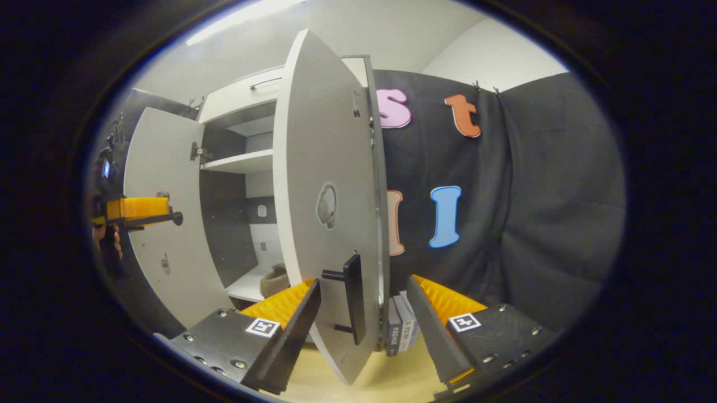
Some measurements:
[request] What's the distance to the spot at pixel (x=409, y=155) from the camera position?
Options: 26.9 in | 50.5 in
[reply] 26.9 in
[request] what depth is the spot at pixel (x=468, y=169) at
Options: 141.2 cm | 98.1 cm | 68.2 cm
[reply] 68.2 cm
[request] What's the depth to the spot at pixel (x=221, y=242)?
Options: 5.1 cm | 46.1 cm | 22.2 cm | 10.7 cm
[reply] 46.1 cm
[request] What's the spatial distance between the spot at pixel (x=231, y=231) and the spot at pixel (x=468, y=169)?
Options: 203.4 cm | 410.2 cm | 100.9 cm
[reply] 100.9 cm
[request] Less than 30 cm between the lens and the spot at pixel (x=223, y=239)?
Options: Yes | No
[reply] No
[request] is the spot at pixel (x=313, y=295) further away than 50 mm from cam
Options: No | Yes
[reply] Yes
